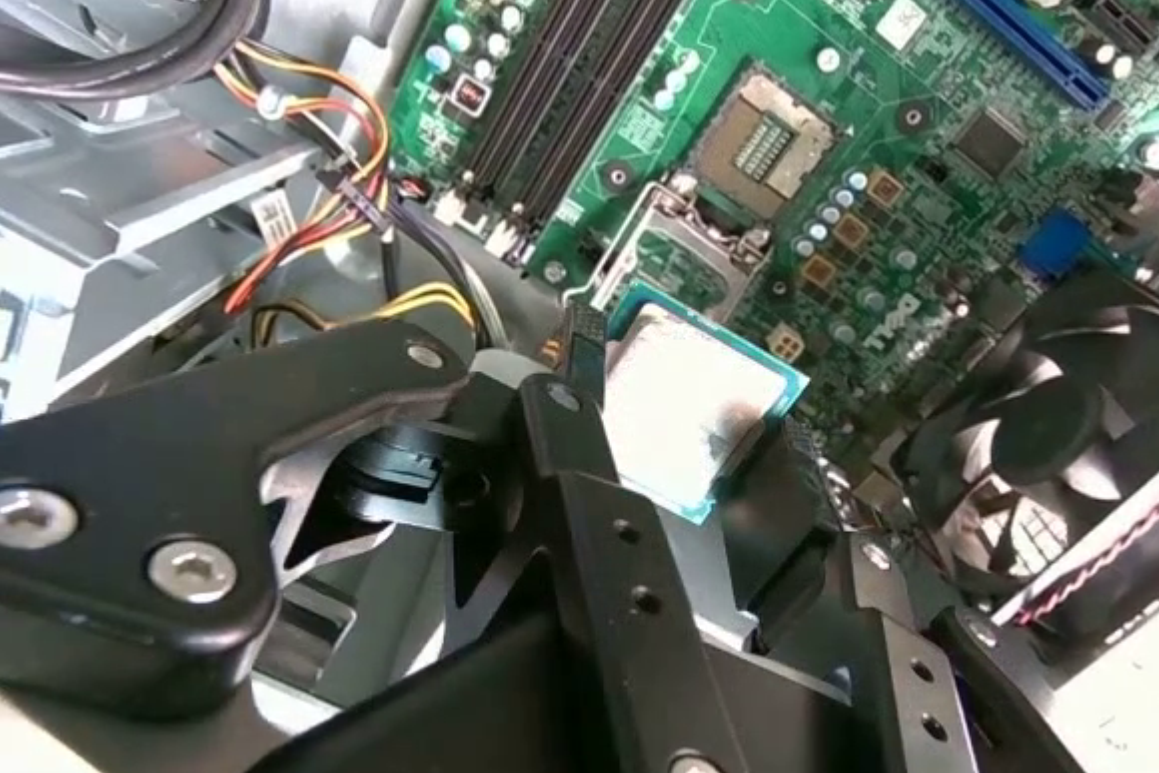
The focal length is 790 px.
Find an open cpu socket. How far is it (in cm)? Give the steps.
Position in the image: (768, 132)
Opposite edges: (718, 114), (805, 179)
Size in pixels = √((805 - 718)² + (179 - 114)²) = 109 px
True size ≈ 3.9 cm
Depth = focal length × true size / size in pixels = 790 × 3.9 / 109 = 28.3 cm
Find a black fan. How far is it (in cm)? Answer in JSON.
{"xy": [1076, 448], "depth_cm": 21.3}
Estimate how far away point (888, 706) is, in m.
0.09
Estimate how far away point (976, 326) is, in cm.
31.4
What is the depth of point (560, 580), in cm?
8.4
